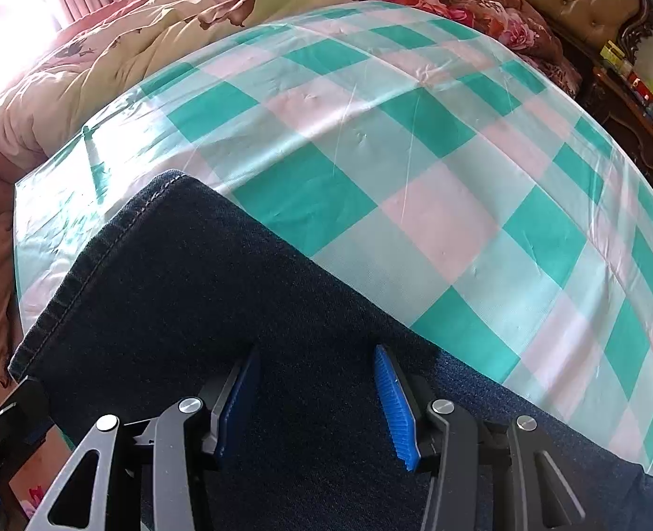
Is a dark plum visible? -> No
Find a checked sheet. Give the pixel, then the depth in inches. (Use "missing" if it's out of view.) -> [432, 166], 6.3 in
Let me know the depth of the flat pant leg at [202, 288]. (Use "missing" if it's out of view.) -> The flat pant leg at [202, 288] sits about 4.0 in away.
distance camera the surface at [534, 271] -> Its depth is about 5.4 in.
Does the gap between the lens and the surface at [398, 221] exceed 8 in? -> No
